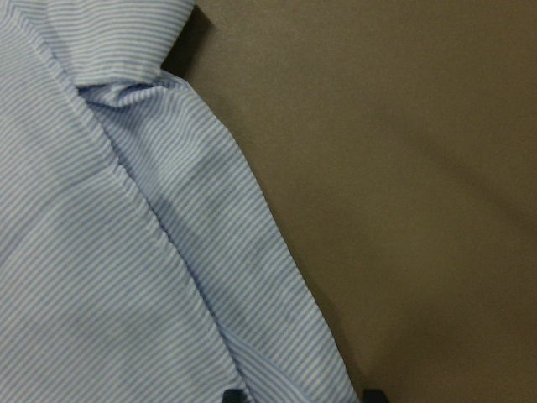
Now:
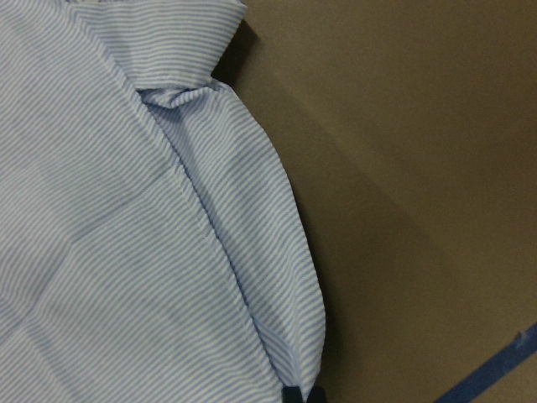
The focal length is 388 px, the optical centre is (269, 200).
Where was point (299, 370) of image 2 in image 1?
out of view
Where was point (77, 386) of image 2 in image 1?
out of view
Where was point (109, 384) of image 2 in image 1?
out of view
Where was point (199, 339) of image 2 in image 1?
out of view
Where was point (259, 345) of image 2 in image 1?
out of view
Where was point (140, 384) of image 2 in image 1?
out of view
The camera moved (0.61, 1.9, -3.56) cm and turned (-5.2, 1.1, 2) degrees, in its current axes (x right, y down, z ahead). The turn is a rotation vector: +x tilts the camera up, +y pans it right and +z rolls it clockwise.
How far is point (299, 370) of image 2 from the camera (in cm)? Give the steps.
In image 1: out of view, so can't triangulate
Depth by eye ≈ 16.1 cm
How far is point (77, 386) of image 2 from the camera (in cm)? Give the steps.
In image 1: out of view, so can't triangulate
Depth by eye ≈ 20.2 cm
